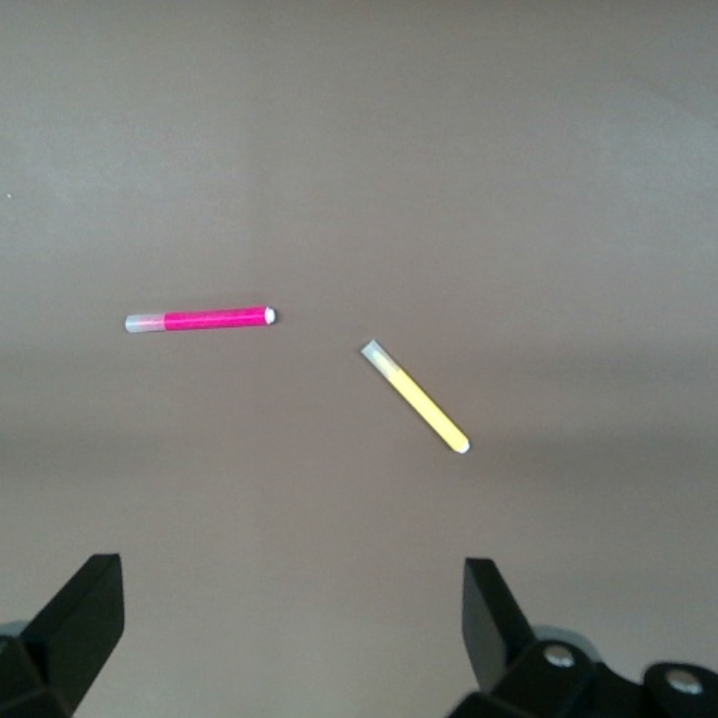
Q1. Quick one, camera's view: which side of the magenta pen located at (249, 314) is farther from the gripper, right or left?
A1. Left

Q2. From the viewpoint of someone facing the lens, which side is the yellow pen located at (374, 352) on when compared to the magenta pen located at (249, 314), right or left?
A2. Left

